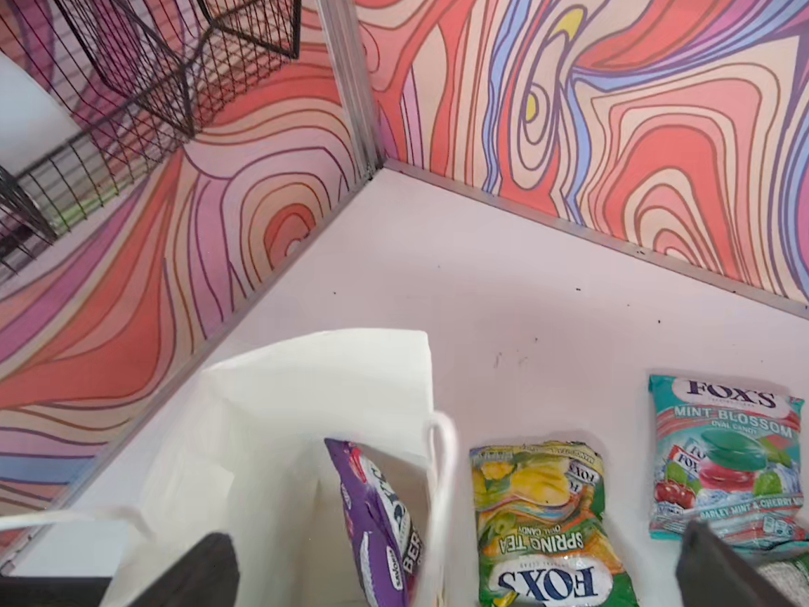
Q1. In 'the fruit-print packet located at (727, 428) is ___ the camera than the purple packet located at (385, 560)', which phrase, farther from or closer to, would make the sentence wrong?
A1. closer to

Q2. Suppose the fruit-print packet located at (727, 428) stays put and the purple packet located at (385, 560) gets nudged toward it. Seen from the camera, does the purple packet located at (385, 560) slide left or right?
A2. right

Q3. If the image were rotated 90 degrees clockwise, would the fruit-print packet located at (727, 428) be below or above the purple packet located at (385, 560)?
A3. below

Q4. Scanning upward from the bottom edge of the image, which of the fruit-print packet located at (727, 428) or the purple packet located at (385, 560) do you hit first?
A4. the purple packet

